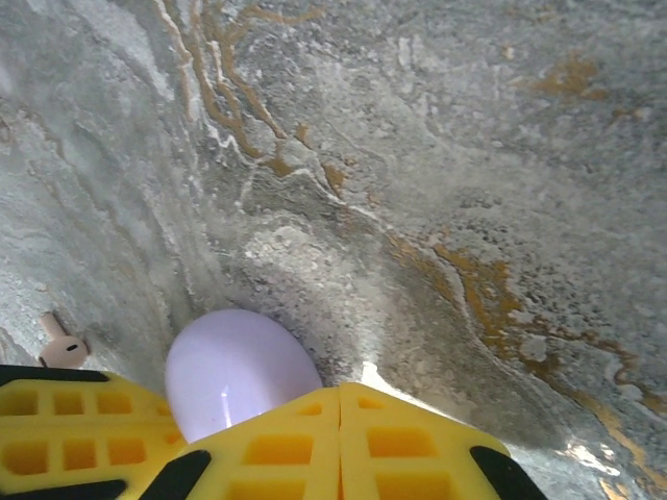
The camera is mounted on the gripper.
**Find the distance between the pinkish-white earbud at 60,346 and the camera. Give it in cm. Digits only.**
16.6

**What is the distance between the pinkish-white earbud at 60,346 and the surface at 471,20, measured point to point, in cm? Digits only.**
18.4

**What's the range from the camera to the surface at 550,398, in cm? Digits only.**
8.1

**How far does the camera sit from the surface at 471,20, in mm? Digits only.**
72

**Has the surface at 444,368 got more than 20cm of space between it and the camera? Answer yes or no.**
No

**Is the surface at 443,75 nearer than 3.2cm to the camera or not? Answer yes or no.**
No

